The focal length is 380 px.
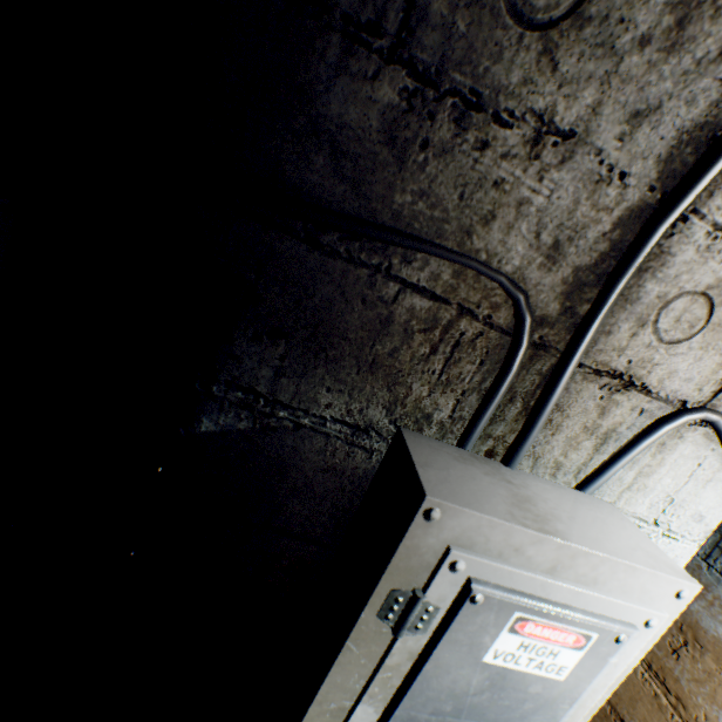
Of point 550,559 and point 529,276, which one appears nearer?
point 550,559

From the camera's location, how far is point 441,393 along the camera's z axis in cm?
85

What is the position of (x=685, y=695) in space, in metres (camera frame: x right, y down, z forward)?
(1.56, 1.62, 1.79)

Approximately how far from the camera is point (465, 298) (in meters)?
0.77

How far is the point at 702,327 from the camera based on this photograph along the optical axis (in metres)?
0.80

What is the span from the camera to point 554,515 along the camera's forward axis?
0.72 meters

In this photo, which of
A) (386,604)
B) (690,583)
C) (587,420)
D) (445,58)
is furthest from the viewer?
(587,420)

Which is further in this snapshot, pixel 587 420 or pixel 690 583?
pixel 587 420

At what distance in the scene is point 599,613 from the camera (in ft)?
2.22

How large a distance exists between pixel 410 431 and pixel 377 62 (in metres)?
0.66

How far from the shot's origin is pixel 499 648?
0.66 metres

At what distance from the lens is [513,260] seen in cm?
73

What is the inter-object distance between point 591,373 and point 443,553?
0.53 meters

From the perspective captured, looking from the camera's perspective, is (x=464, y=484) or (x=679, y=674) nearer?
(x=464, y=484)

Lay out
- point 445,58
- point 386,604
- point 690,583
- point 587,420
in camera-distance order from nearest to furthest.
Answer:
1. point 445,58
2. point 386,604
3. point 690,583
4. point 587,420

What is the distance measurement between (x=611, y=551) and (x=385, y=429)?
477mm

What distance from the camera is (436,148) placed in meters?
0.64

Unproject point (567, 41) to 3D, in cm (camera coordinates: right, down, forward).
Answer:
(30, -46, 55)

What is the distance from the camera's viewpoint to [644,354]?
0.83m

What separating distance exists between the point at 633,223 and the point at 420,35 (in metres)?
0.49

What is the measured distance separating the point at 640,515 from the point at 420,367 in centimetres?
76

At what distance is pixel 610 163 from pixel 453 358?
0.43 m

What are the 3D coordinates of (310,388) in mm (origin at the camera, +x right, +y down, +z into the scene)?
(-111, 61, 819)
